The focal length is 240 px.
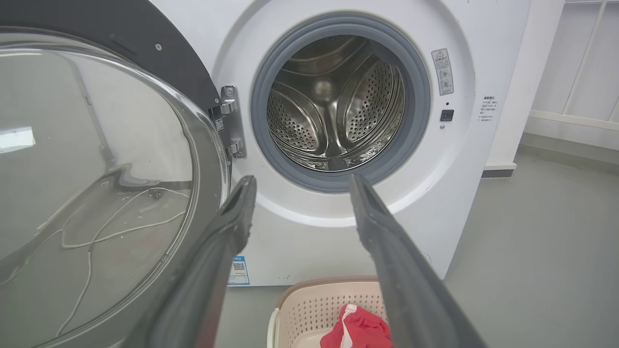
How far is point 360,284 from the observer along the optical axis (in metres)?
0.520

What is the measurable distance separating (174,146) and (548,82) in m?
2.021

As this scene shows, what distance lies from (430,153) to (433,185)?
0.227ft

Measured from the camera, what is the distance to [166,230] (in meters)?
0.326

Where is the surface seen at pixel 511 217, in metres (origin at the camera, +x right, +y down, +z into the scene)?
(0.791, 0.197, 0.886)

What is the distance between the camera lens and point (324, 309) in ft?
1.746

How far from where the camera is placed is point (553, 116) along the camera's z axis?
54.70 inches

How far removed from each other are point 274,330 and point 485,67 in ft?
1.940

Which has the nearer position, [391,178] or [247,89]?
[247,89]

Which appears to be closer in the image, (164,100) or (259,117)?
(164,100)

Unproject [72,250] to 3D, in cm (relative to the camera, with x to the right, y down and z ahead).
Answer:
(-24.4, 8.6, 23.4)

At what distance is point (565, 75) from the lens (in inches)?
51.24

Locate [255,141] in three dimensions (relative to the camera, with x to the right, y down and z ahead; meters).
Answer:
(-0.106, -0.051, 0.477)

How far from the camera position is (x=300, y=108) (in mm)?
808

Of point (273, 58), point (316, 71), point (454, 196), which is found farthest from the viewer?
point (316, 71)

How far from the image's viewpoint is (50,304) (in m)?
0.219

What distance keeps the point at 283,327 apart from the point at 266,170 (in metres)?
0.319

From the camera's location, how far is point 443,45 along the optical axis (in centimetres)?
39.6

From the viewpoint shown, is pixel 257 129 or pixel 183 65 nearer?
pixel 183 65

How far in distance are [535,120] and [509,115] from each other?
69.5 centimetres

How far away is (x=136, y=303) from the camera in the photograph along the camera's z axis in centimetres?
28.5

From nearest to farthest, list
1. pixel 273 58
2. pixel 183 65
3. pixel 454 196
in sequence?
pixel 183 65 → pixel 273 58 → pixel 454 196

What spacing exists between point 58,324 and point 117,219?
0.117 m
